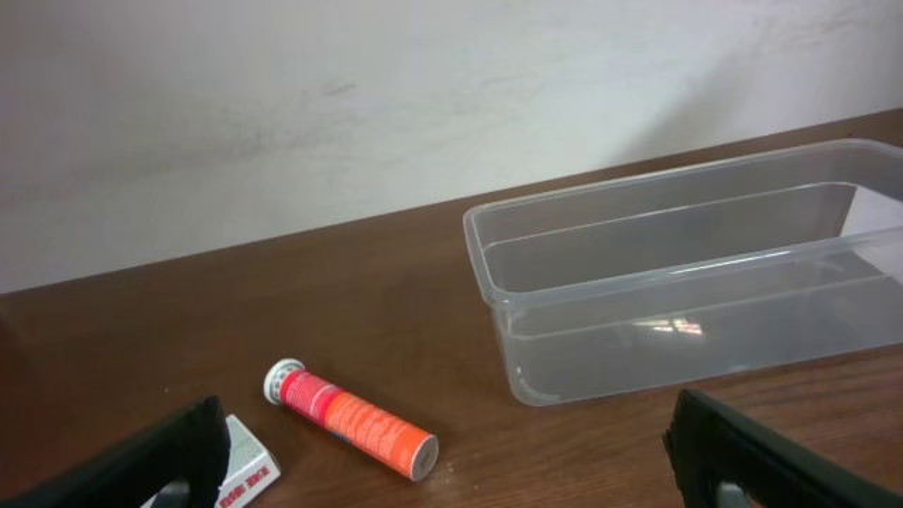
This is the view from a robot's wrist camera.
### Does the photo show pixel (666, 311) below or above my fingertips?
above

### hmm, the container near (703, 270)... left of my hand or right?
right

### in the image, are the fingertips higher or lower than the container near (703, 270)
lower

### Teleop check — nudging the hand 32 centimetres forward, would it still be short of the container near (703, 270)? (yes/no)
no

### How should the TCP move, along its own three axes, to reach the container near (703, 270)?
right: 13.5 centimetres, down: 4.4 centimetres and forward: 14.8 centimetres

